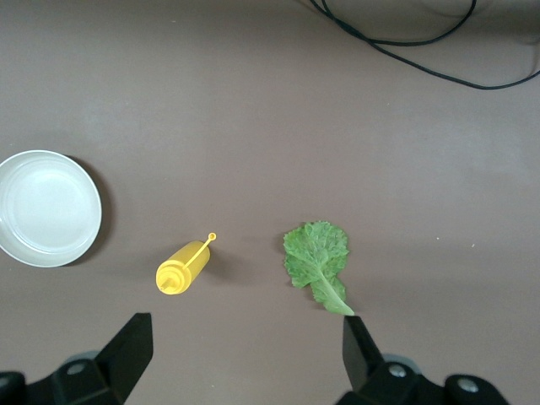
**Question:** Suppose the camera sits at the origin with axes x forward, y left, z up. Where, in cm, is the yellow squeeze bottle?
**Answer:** (42.6, 12.4, -9.1)

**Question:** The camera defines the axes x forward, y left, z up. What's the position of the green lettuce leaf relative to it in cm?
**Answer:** (55.7, -7.4, -7.3)

